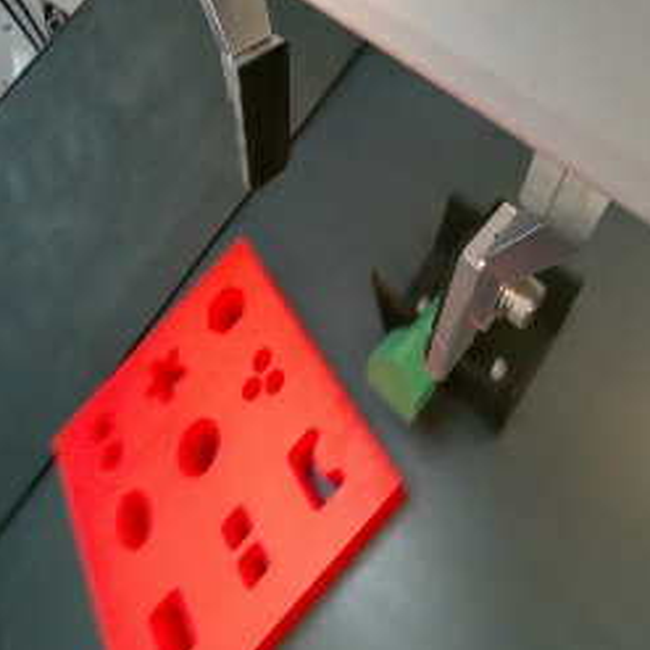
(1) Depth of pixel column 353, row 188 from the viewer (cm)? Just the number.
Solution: 44.7
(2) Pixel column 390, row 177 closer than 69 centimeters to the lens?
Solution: yes
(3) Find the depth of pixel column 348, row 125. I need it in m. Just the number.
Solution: 0.479
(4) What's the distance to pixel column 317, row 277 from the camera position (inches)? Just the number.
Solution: 16.6
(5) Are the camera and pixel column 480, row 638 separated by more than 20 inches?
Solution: no
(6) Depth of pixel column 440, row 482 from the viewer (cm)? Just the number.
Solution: 32.8
